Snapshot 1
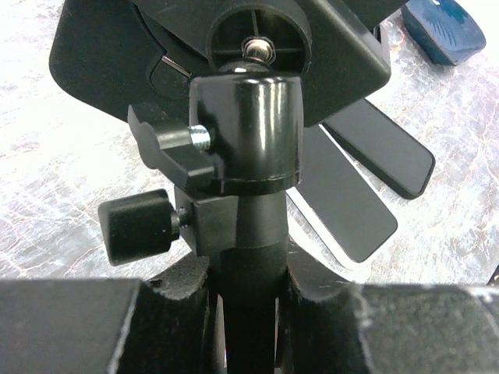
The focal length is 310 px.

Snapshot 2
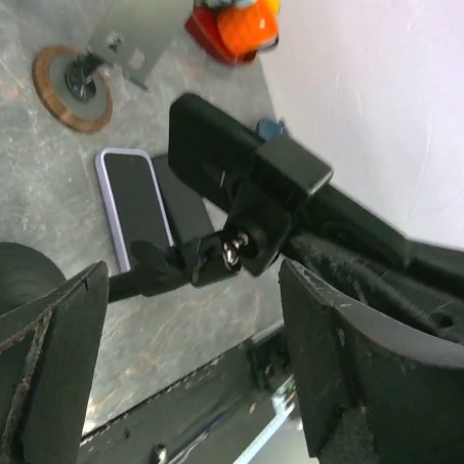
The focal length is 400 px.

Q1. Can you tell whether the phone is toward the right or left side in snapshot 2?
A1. Left

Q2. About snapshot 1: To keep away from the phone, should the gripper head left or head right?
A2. Left

